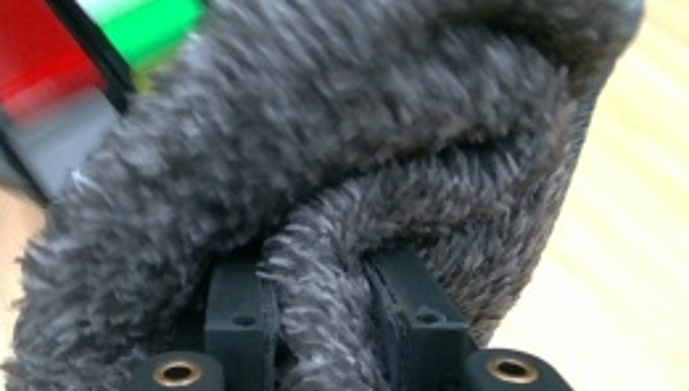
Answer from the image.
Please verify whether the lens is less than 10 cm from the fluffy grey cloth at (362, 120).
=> Yes.
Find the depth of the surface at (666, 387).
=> 21.0 cm.
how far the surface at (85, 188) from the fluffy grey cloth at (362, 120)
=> 3.9 cm.
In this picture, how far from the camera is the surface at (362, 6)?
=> 7.7 cm.
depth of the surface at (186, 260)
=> 8.1 cm.
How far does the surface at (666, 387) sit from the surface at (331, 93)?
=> 18.8 cm.
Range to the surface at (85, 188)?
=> 7.5 cm.
